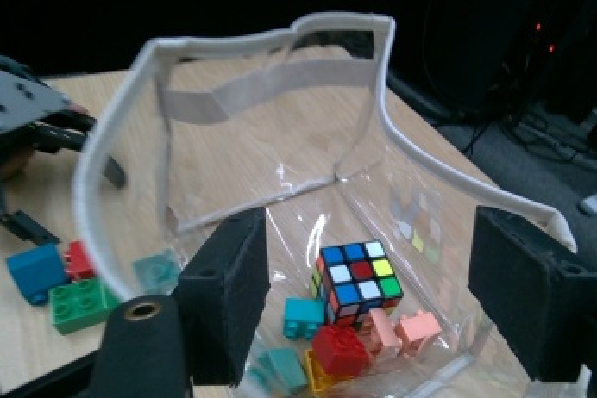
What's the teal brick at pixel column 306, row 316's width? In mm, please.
33 mm
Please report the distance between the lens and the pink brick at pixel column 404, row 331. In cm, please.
30.3 cm
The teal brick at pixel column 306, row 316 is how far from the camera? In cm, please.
29.9 cm
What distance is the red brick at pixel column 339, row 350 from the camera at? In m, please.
0.271 m
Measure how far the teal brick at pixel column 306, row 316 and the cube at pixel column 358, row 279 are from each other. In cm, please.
5.0 cm
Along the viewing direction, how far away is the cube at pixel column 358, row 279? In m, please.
0.300 m
